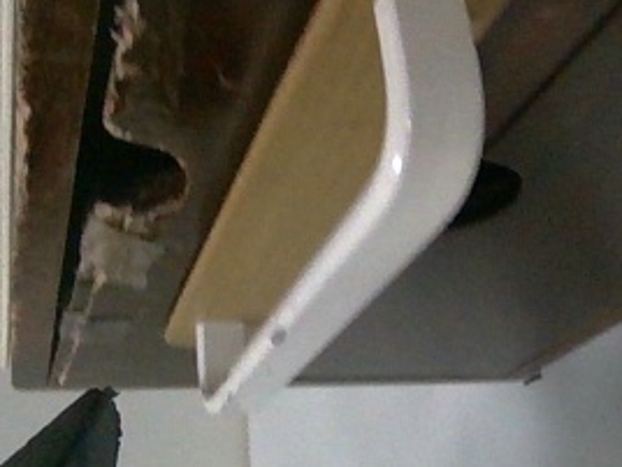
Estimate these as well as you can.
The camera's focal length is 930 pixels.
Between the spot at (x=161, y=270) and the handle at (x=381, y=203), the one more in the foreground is the handle at (x=381, y=203).
